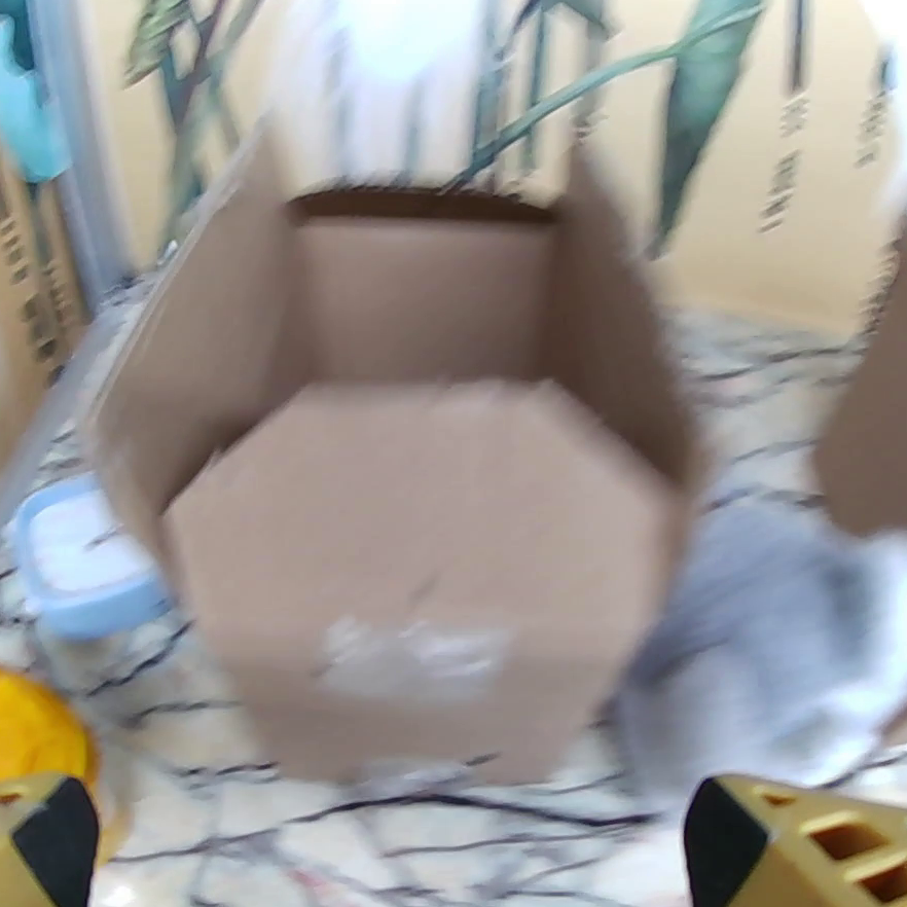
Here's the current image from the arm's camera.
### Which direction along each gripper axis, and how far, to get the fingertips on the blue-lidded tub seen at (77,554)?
left 15.8cm, down 11.1cm and forward 24.0cm

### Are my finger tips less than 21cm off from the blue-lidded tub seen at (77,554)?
nope

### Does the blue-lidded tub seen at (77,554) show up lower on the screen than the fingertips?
nope

